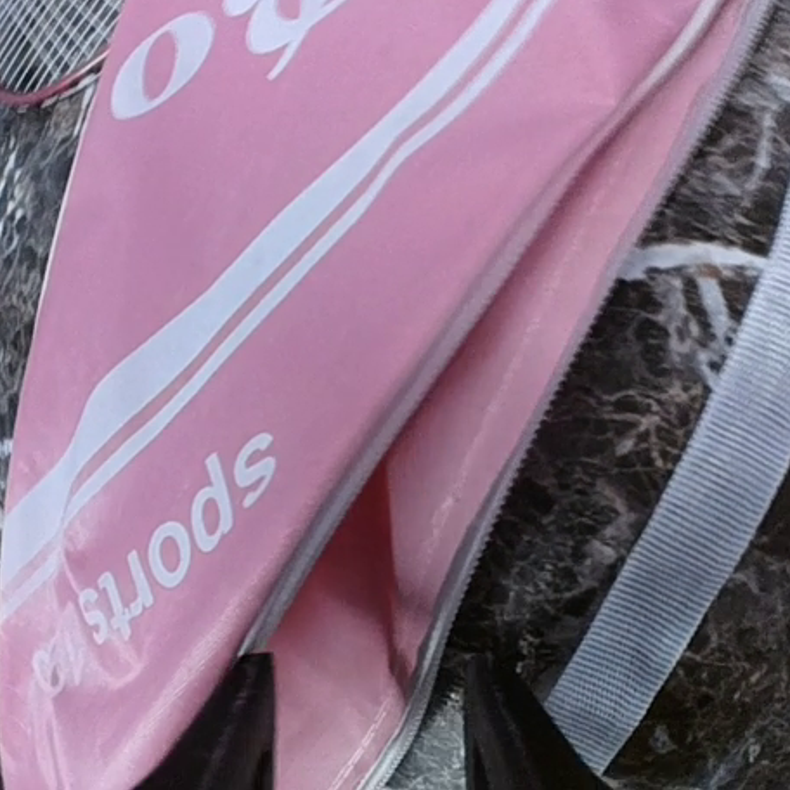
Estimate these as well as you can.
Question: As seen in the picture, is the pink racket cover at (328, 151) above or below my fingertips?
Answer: above

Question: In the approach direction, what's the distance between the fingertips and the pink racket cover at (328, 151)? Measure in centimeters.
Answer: 5.9 centimeters

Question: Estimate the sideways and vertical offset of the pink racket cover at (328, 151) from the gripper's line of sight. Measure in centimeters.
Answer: 0.9 centimeters left, 8.0 centimeters up

